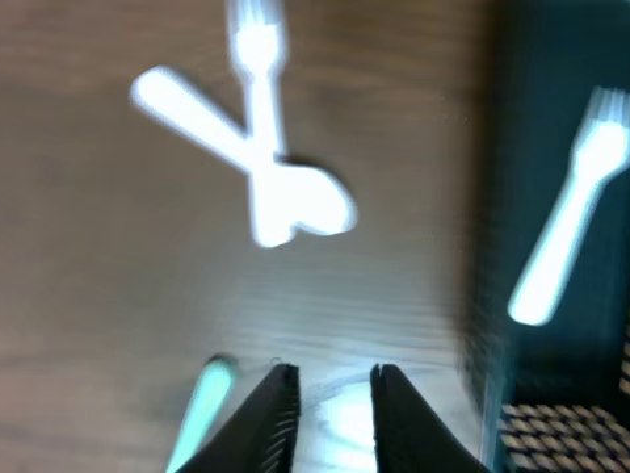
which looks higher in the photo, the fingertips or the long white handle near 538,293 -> The long white handle near 538,293.
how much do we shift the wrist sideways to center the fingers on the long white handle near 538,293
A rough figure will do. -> Right by 14 cm.
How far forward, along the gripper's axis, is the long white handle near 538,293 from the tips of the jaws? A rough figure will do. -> 17 cm.
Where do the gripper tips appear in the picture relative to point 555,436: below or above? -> Above.
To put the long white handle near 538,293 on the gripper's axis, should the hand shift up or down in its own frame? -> Down.
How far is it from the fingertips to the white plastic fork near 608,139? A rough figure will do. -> 27 cm.
